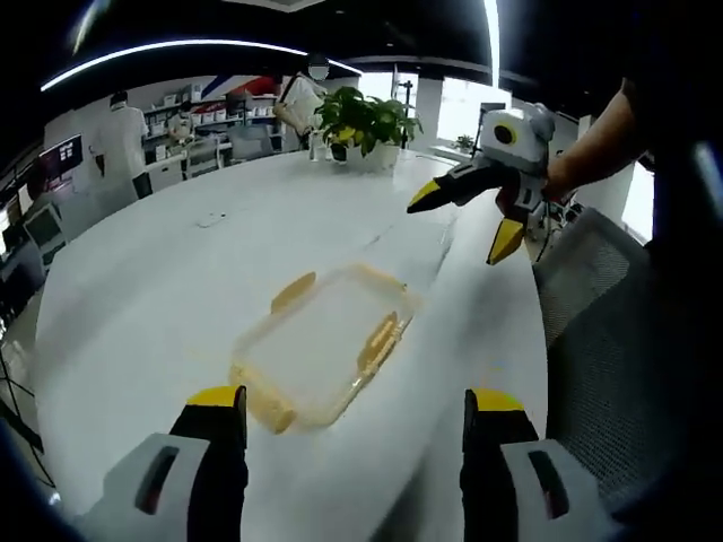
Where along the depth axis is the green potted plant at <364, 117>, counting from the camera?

0.673 metres, roughly.

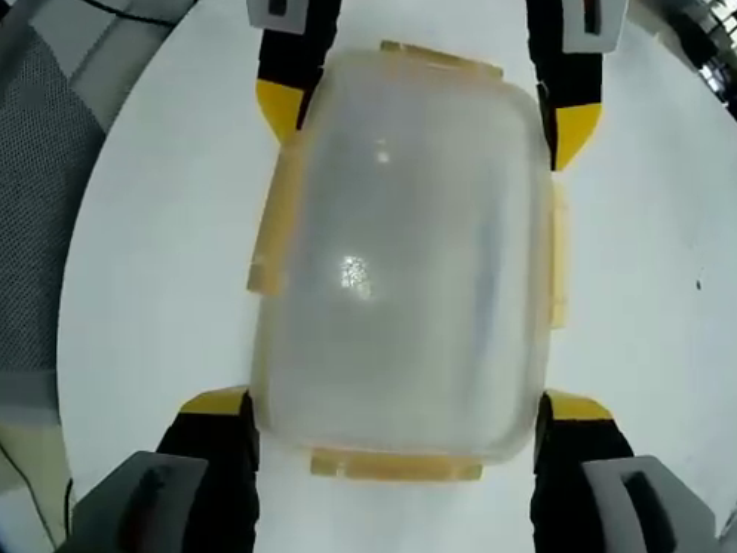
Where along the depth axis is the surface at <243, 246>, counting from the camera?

0.176 metres, roughly.

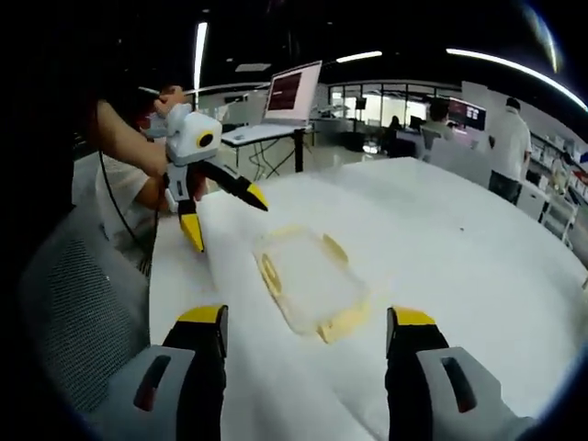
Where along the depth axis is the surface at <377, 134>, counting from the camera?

4.260 metres, roughly.

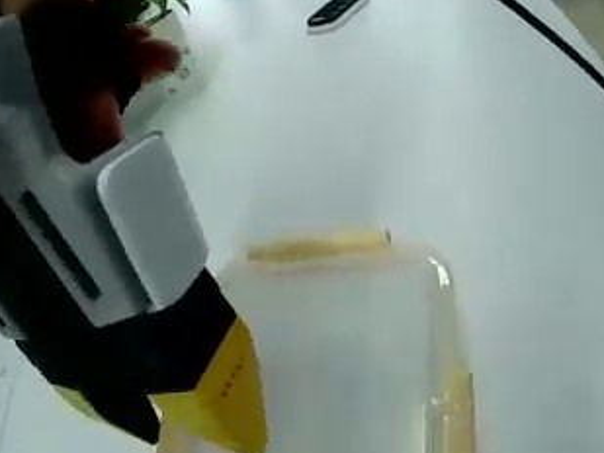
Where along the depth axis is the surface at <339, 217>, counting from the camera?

0.281 metres, roughly.

